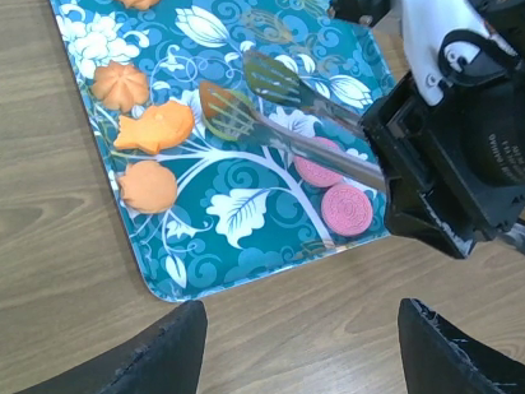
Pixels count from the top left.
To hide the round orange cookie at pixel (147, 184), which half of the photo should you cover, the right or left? Left.
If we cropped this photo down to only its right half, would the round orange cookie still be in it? No.
